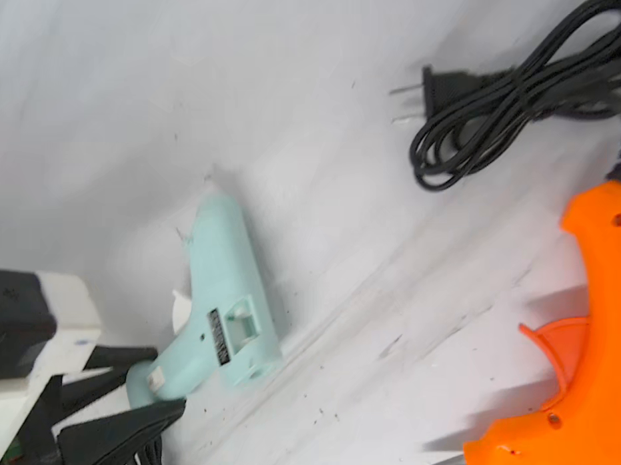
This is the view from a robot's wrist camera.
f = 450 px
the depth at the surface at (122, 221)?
30.7 centimeters
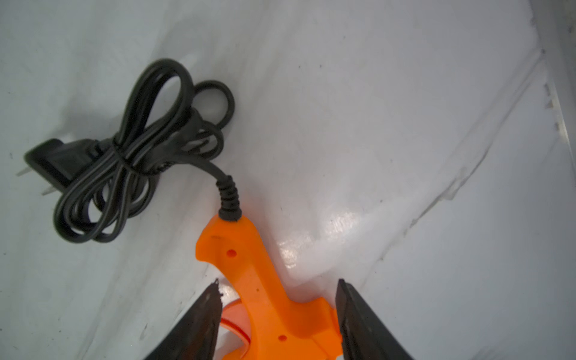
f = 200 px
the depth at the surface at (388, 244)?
11.8 centimeters
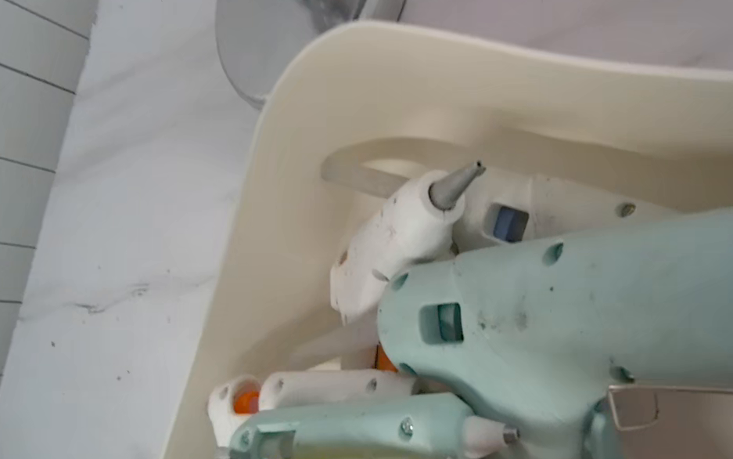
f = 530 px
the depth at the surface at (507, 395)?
14.6 centimeters
